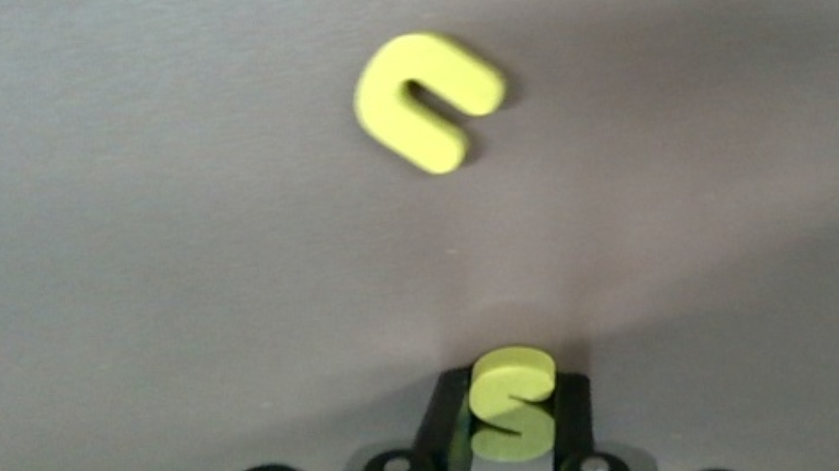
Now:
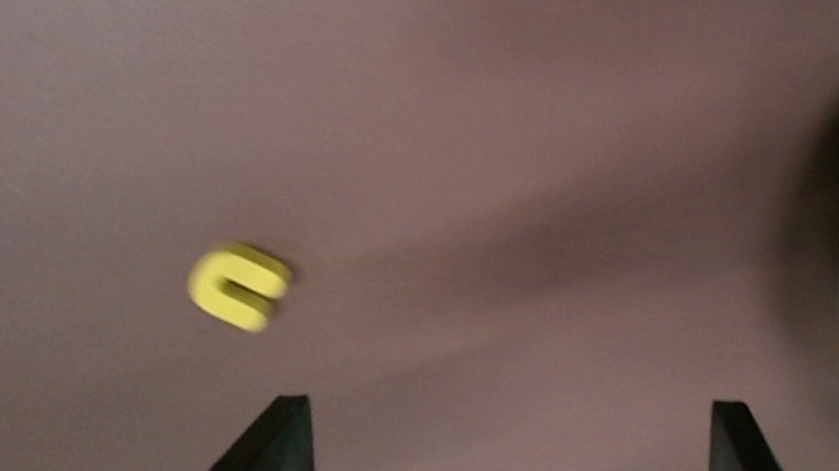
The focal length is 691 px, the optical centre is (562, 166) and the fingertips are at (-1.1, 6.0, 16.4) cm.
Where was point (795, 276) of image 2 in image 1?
out of view
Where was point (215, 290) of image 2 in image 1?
[395, 102]
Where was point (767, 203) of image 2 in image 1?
out of view
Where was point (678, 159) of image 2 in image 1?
out of view
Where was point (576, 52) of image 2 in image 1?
out of view
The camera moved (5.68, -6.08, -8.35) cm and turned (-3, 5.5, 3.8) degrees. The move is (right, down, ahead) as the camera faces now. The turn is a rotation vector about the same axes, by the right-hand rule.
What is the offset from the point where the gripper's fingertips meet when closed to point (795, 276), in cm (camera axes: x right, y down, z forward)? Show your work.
Match in image 1: out of view, so can't triangulate
Estimated depth ≈ 24.0 cm
Right of the camera = (x - centre x) × depth / focal length = (795 - 562) × 24.0 / 691 = 8.1 cm
Down from the camera = (y - centre y) × depth / focal length = (276 - 166) × 24.0 / 691 = 3.8 cm
From the fingertips = (right, down, depth) - fingertips = (8.1, 3.8, 24.0) - (-1.1, 6.0, 16.4) = (9.2, -2.2, 7.6) cm
Would the fingertips close on that exact spot? no
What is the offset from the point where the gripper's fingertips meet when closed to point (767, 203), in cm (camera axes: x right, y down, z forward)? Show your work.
Match in image 1: out of view, so can't triangulate
Estimated depth ≈ 22.9 cm
Right of the camera = (x - centre x) × depth / focal length = (767 - 562) × 22.9 / 691 = 6.8 cm
Down from the camera = (y - centre y) × depth / focal length = (203 - 166) × 22.9 / 691 = 1.2 cm
From the fingertips = (right, down, depth) - fingertips = (6.8, 1.2, 22.9) - (-1.1, 6.0, 16.4) = (7.9, -4.8, 6.5) cm
Would the fingertips close on that exact spot? no
